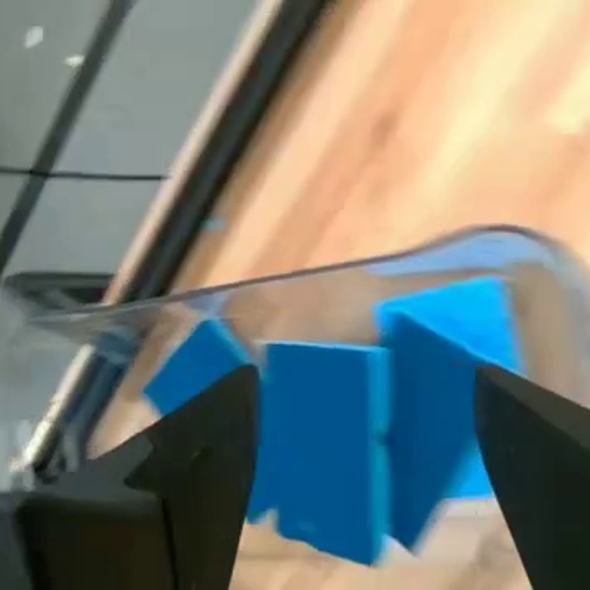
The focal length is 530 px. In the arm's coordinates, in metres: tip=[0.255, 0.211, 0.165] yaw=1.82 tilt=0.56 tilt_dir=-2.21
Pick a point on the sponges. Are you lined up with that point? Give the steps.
Sponges: at (449, 354)
Where the gripper would land: (460, 363)
Gap right in the image: about -0.004 m
Gap up in the image: about 0.004 m
Image right, in the arm's axes = (cos(yaw), sin(yaw)) = (cos(1.82), sin(1.82)) = (-0.247, 0.969)
Image up, in the arm's axes = (-sin(yaw), cos(yaw)) = (-0.969, -0.247)
Move = gap right * image right + gap up * image up = -0.004 * (-0.247, 0.969) + 0.004 * (-0.969, -0.247) = (-0.003, -0.005) m
Goal = tip + move = (0.255, 0.211) + (-0.003, -0.005) = (0.252, 0.206) m
Length of the move = sqrt((-0.003)^2 + (-0.005)^2) = 0.006 m
Lined up (within 0.02 m)? 0.006 < 0.02, so yes
